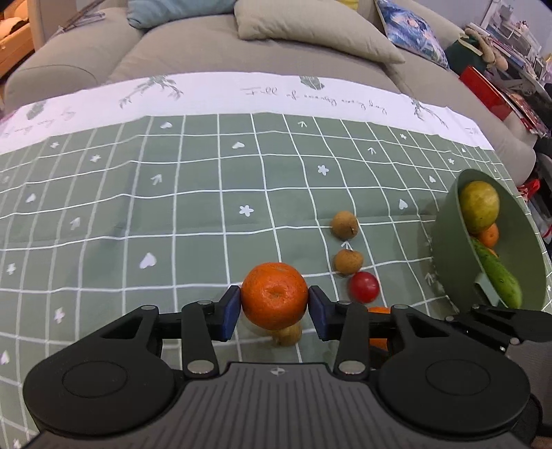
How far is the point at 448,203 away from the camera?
0.740 ft

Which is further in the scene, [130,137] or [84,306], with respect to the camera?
[130,137]

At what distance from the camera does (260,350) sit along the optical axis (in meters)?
0.189

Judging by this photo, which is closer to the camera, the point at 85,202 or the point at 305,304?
the point at 305,304

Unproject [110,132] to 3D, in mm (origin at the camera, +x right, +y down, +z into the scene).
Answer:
(-231, -136, 286)

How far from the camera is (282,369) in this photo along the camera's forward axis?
0.060 m

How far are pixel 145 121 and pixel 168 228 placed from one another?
188mm

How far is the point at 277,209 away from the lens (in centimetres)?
26.0

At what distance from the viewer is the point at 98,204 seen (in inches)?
8.88

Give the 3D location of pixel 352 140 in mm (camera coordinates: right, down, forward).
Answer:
(111, -131, 349)

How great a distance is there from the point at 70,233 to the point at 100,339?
0.214 meters

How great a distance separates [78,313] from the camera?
0.549ft

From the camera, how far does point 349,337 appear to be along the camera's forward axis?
0.075 m

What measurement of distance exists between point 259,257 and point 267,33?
1.799 feet

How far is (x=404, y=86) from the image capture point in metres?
0.569

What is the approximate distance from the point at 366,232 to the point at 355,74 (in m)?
0.441

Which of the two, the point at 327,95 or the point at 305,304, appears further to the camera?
the point at 327,95

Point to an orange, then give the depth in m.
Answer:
(274, 295), 0.135 m

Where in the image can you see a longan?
[288,334]
